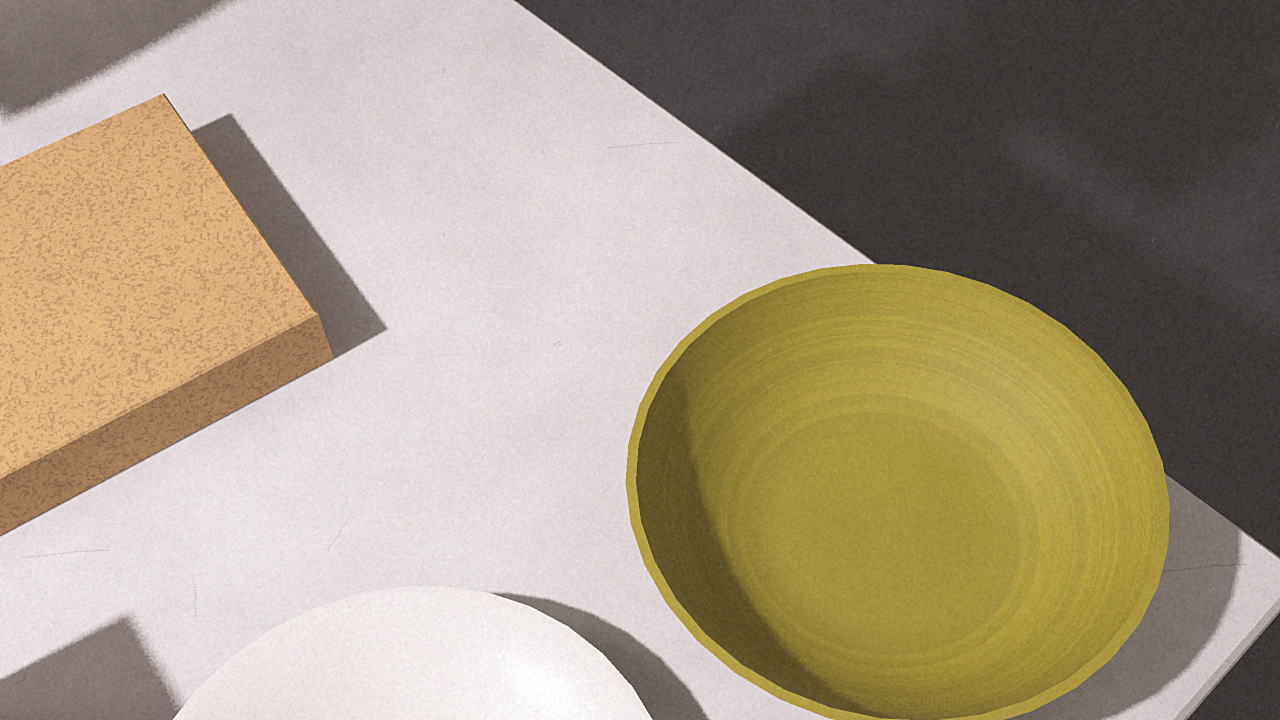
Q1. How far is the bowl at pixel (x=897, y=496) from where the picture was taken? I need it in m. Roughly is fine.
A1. 0.44m

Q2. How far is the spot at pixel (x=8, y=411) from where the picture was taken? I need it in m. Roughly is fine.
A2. 0.44m

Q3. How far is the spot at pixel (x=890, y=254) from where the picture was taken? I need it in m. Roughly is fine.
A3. 1.55m

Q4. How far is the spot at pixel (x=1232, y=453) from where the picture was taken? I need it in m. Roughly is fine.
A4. 1.39m

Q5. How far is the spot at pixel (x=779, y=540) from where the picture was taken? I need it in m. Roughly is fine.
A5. 0.43m

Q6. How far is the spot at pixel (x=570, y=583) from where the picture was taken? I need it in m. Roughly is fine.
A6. 0.43m

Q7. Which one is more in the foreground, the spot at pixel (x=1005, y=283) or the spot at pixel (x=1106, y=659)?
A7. The spot at pixel (x=1106, y=659)

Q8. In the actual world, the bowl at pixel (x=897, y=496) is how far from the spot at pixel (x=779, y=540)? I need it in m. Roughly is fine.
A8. 0.04m

